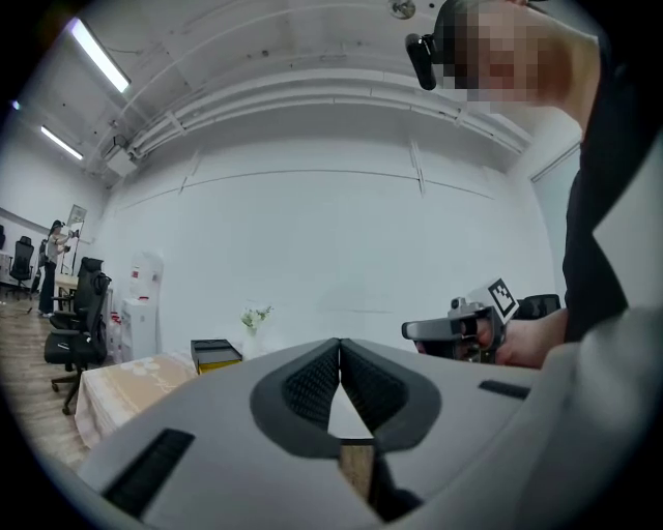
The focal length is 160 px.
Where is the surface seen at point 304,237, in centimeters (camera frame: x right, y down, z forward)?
(-20.7, -18.6, 109.8)

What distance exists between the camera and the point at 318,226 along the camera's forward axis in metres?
1.111

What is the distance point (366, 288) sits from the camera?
1015 millimetres

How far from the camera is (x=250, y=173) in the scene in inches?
49.14

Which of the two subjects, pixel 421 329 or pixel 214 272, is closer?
pixel 421 329

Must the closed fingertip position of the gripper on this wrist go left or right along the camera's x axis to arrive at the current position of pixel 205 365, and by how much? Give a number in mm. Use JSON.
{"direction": "left", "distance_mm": 552}

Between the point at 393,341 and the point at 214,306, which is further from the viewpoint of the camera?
the point at 214,306

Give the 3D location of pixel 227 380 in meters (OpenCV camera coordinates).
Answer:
(-0.048, 0.053, 0.053)

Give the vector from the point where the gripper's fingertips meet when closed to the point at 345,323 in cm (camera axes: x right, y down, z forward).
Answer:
(7.3, 33.8, 86.5)

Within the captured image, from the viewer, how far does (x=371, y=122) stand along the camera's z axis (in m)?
1.345

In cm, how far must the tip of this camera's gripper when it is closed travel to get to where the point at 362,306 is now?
93.1

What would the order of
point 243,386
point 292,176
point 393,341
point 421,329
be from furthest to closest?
1. point 292,176
2. point 393,341
3. point 421,329
4. point 243,386

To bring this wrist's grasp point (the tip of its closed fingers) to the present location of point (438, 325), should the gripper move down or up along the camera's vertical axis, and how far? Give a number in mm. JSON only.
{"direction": "down", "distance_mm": 28}

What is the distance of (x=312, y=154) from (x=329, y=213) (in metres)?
0.665

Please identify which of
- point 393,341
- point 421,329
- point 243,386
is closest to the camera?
point 243,386

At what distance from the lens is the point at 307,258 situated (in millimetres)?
1068

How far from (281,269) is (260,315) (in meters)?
0.398

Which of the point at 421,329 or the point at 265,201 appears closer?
the point at 421,329

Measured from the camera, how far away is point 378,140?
127.8 centimetres

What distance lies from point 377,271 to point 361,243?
0.225 meters

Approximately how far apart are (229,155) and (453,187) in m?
2.304

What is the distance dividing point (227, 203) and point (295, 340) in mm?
1282

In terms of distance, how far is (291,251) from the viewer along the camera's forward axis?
108.4 cm

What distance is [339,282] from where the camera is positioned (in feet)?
3.376

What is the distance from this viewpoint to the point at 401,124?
133.4 centimetres

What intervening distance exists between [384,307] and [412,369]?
1006 millimetres

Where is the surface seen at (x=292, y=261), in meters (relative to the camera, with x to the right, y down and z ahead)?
(-0.282, -0.014, 1.069)
